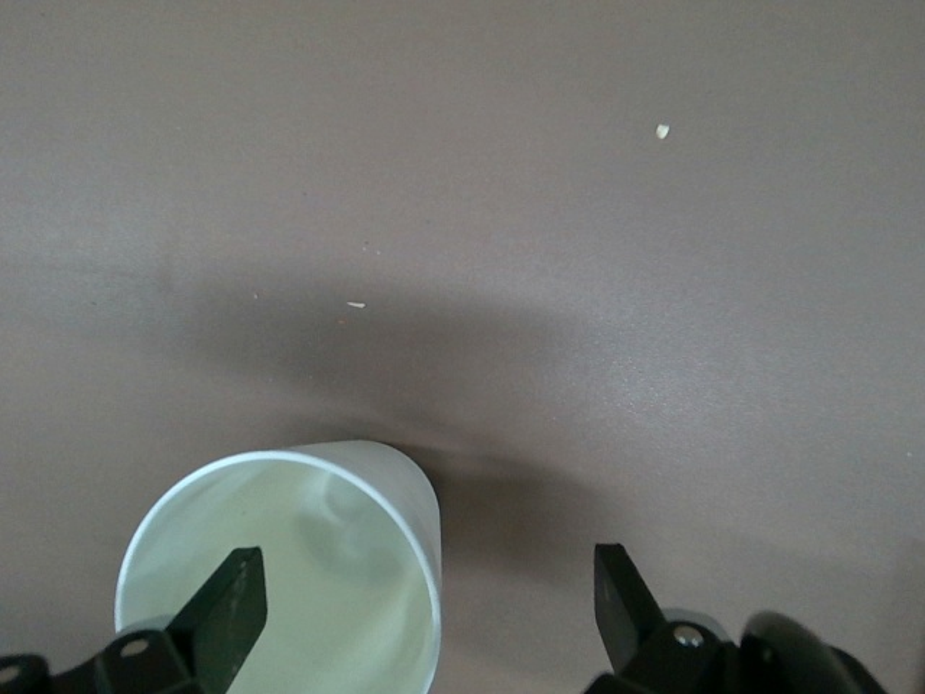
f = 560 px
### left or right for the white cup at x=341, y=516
Left.

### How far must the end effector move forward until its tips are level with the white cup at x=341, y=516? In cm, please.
4.2 cm.

